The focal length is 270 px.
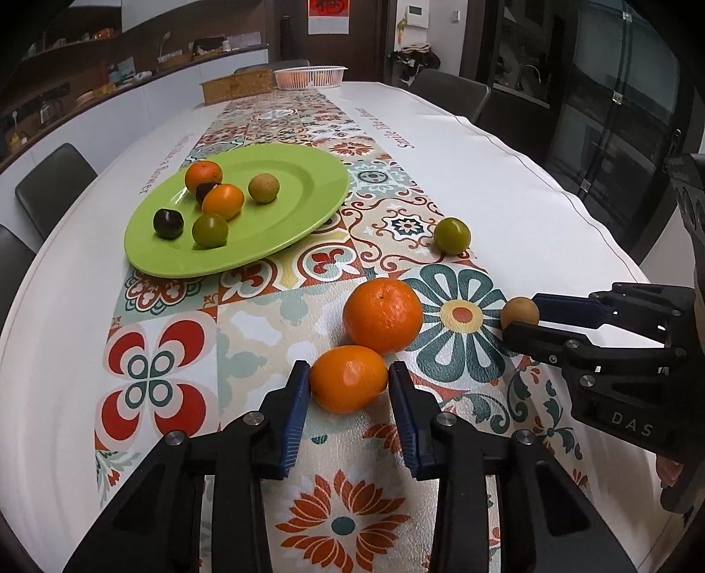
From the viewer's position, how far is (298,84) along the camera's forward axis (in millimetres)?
678

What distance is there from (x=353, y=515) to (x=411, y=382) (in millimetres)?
68

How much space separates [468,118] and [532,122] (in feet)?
6.411

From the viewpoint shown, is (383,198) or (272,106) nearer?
(383,198)

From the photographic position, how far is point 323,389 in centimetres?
10.7

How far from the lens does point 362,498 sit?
0.321ft

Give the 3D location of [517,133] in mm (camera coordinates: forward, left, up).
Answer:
(1613, -1399, 1375)

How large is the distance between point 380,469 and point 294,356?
7.3cm

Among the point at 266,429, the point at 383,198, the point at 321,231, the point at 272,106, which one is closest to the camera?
the point at 266,429

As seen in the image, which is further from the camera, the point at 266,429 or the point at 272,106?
the point at 272,106

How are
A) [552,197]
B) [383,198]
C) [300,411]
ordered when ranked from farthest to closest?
[552,197] > [383,198] > [300,411]

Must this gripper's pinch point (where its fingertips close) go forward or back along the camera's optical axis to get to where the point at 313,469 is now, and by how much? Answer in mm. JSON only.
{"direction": "back", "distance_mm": 25}

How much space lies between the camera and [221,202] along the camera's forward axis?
0.190 meters

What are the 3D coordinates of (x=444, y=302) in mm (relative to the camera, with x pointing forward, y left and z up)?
(167, -61, -2)

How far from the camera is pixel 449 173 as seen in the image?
28.7 centimetres

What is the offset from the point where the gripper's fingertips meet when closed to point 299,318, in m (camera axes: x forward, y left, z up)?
(0.026, 0.029, 0.024)

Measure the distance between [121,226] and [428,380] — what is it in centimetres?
34.5

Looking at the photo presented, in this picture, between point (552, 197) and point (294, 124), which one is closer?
point (552, 197)

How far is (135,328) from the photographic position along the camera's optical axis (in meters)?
0.147

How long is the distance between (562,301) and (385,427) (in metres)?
0.130

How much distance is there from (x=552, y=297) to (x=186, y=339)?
0.758 feet

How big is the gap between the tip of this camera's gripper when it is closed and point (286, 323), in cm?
4.8

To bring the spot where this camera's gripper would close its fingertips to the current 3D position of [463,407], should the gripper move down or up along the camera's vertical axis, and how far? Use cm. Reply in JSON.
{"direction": "down", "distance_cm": 2.1}

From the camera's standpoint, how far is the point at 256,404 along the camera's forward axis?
0.407 feet

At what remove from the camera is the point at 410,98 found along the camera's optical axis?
63.2 cm

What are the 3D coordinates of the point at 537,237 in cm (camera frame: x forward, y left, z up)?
(22.1, -19.0, 6.3)

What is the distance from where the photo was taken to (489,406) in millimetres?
124
